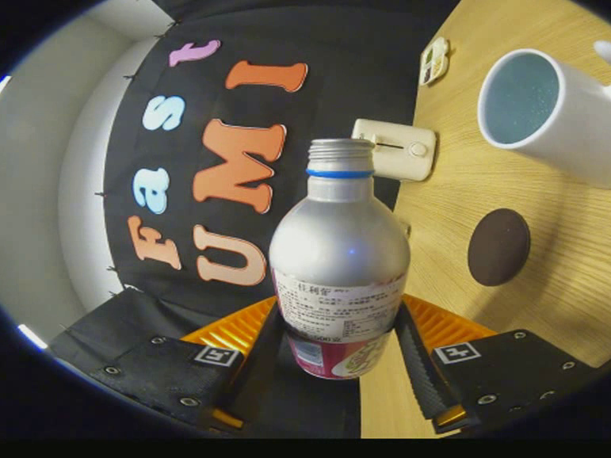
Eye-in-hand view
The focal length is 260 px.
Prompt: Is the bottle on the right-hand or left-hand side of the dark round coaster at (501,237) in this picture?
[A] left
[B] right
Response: [A] left

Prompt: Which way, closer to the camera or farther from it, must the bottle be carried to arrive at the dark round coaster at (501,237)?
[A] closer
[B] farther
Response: [B] farther

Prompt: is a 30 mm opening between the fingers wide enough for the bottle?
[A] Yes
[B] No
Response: [B] No

